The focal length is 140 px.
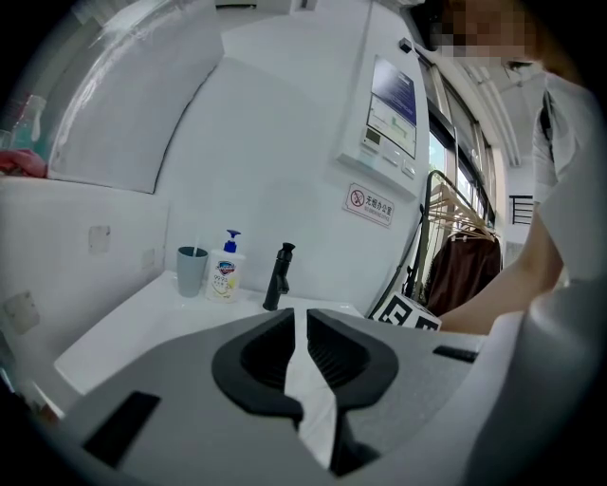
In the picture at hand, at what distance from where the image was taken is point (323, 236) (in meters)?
0.524

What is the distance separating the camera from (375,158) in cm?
48.0

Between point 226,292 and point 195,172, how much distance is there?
402mm

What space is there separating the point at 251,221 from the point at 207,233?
0.157 meters

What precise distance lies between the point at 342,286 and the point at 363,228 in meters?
0.256

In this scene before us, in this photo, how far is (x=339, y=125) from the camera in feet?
1.556

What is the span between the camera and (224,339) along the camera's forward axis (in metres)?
0.061

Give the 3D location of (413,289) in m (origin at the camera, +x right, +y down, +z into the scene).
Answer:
(0.484, 0.211, 0.505)

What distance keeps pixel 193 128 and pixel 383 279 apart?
3.327 feet

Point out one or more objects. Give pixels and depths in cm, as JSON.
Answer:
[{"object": "grey-blue plastic cup", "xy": [192, 270], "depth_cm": 30.1}, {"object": "red no-smoking sign", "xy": [373, 202], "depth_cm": 55.4}]

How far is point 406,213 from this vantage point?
1.979ft

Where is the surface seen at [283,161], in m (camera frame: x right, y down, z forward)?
(-0.063, -0.270, 0.454)

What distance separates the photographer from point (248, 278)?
47.8 cm

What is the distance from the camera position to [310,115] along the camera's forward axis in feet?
1.460

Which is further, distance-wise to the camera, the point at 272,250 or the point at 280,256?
the point at 272,250

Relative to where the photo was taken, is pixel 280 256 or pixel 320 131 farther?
pixel 320 131

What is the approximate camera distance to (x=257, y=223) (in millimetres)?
464
